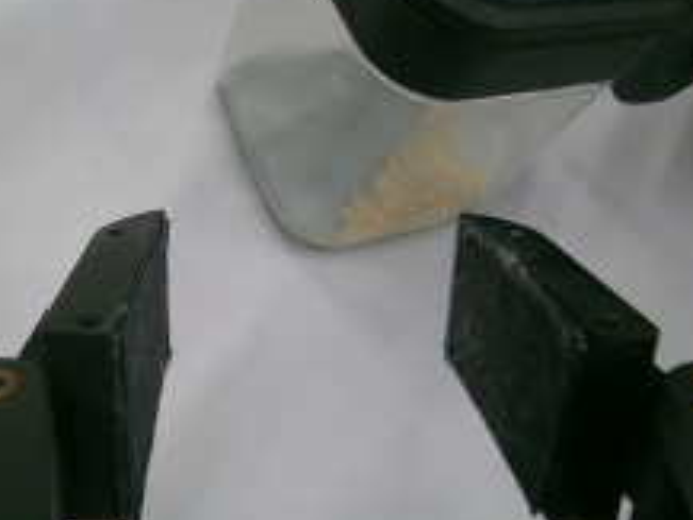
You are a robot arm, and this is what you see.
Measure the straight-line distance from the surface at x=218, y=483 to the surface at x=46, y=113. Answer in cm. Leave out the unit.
10.8

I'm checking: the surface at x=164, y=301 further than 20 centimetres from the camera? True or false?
false

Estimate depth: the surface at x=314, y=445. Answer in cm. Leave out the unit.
16.8

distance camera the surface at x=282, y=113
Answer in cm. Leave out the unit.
17.4

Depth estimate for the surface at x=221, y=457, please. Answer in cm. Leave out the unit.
15.8

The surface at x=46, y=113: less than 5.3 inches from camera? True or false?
false

